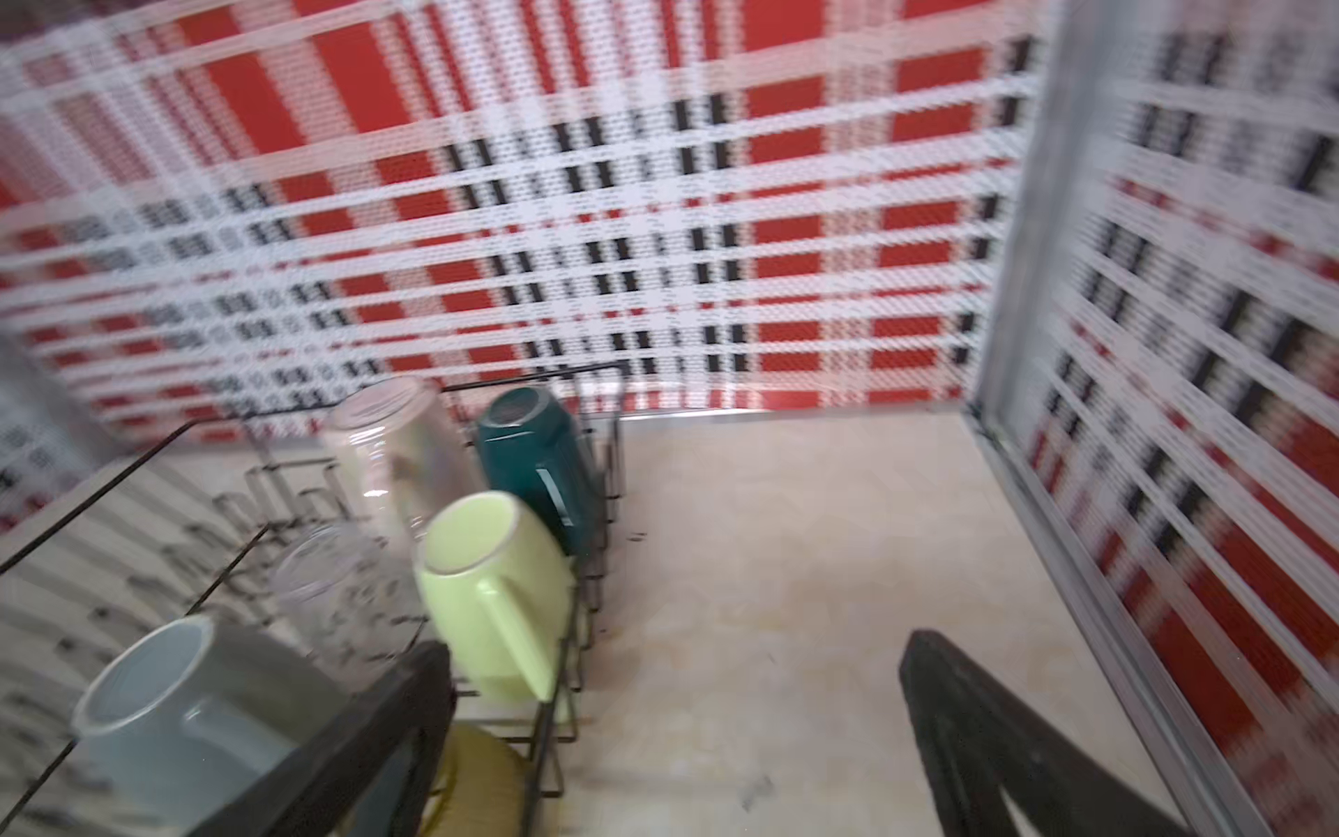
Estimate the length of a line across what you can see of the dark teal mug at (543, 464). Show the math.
True size ~ 12.2 cm
Edge pixels: (490, 404), (603, 533)
Size in the image = sqrt((603 - 490)**2 + (533 - 404)**2) = 171 px
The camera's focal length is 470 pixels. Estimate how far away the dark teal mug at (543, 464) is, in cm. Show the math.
Depth = focal length * true size / size in the image = 470 * 12.2 / 171 = 33.5 cm
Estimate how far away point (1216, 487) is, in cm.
26.5
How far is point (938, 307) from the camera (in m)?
0.459
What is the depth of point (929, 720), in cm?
8.7
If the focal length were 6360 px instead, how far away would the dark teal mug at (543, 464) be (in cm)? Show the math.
Depth = focal length * true size / size in the image = 6360 * 12.2 / 171 = 453.8 cm
